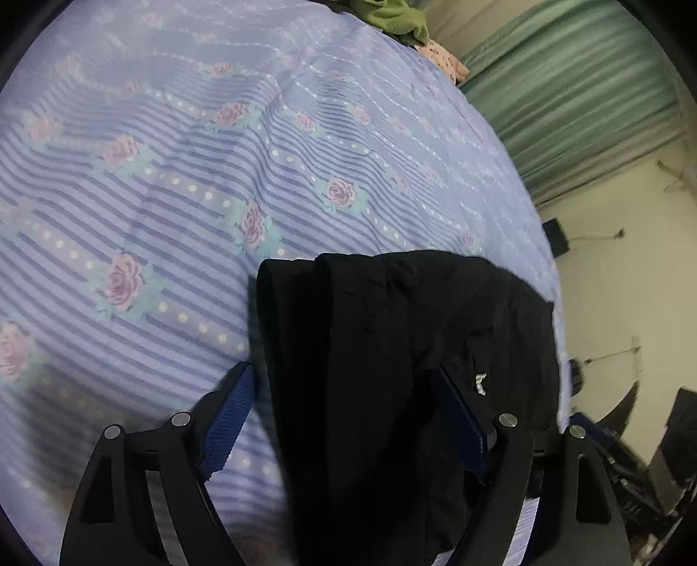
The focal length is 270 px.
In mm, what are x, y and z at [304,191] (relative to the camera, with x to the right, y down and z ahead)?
(-21, -53, 129)

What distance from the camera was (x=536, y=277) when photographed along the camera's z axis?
386mm

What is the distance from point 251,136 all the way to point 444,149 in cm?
24.6

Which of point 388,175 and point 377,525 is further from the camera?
point 388,175

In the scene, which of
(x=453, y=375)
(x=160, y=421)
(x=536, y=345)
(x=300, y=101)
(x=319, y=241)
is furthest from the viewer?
(x=536, y=345)

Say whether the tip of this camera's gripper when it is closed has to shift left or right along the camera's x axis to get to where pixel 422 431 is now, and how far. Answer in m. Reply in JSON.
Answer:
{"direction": "right", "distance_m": 0.033}

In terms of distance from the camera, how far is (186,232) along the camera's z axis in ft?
0.30

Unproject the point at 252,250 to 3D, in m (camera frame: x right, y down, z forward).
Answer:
(-0.038, -0.019, 0.105)

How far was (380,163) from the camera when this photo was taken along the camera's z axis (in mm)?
177

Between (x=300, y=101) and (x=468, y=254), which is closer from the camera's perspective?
(x=300, y=101)

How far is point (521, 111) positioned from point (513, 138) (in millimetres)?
256

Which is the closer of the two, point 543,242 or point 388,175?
point 388,175

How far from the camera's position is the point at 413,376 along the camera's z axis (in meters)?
0.11

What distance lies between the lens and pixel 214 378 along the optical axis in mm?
83

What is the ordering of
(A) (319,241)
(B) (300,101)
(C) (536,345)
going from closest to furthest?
(A) (319,241) → (B) (300,101) → (C) (536,345)

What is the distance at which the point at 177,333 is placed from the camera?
0.264 feet

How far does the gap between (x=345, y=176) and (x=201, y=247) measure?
0.10 m

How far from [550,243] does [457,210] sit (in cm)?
225.1

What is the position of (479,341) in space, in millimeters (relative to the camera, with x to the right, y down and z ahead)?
(89, 30, 162)

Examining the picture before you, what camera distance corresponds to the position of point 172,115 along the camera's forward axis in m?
0.10

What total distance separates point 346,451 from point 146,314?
0.282ft

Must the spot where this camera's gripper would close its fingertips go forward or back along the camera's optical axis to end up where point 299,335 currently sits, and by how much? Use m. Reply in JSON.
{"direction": "back", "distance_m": 0.034}

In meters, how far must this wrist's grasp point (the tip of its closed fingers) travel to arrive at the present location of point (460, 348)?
0.07

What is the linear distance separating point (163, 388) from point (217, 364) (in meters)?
0.02

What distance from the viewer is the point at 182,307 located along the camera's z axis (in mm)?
83

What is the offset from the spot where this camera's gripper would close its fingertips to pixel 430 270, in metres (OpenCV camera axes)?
(0.047, -0.049, 0.011)

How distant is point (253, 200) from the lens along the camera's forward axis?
0.11 m
